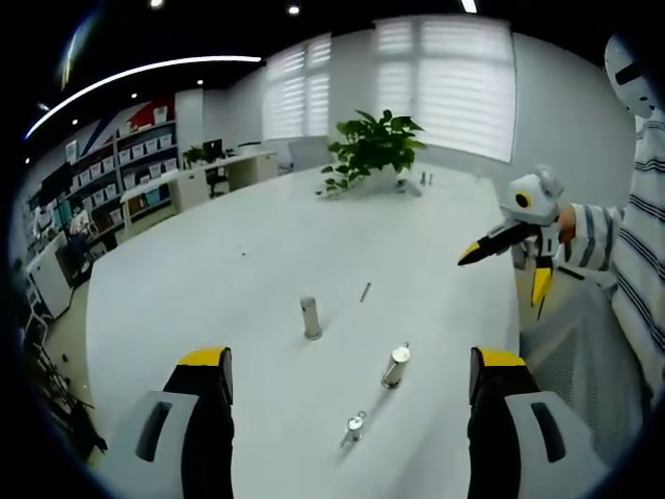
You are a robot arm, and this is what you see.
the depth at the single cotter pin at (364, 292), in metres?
0.380

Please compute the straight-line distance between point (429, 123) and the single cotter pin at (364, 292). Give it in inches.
94.0

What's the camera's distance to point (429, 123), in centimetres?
199.7

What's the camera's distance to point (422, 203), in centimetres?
81.4

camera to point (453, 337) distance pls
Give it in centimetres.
29.1

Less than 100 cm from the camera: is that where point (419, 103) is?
Nope

